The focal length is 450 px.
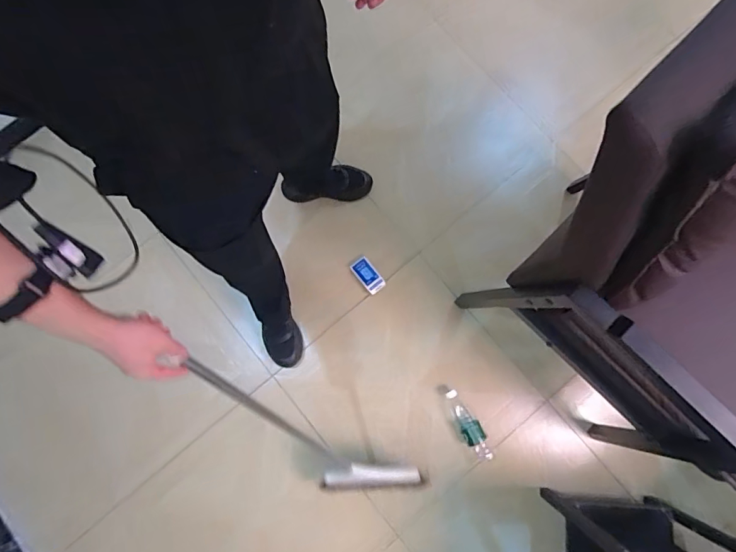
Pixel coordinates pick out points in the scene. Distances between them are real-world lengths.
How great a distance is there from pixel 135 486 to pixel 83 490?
0.513ft

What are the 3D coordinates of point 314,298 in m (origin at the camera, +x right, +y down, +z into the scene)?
(-0.169, 0.071, 1.417)

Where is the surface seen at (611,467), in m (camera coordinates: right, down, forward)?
(0.717, 0.565, 1.316)

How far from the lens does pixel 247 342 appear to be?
1.42m

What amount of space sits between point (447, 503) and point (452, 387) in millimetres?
341

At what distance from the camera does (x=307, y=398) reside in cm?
135.9

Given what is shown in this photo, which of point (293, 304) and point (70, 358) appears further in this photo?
point (70, 358)

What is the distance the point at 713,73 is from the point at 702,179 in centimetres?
12.5

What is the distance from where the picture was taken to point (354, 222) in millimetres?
1444

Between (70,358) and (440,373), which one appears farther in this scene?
(70,358)

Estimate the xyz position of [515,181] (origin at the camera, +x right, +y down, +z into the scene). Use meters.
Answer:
(0.495, -0.315, 1.496)

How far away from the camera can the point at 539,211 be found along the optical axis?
1.46 metres

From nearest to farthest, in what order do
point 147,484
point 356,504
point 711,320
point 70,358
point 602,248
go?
point 602,248
point 711,320
point 356,504
point 147,484
point 70,358

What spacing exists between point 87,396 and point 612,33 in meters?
2.46

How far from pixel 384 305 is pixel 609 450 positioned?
2.586 feet

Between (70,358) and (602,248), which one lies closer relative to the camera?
(602,248)

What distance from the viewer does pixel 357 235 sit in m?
1.44

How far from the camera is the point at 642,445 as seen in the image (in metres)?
1.22

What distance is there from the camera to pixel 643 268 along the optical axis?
0.62m

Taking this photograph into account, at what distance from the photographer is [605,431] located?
1.31 metres

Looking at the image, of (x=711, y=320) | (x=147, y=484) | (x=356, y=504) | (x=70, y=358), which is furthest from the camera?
(x=70, y=358)

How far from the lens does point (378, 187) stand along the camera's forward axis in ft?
4.78

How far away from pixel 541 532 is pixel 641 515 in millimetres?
269
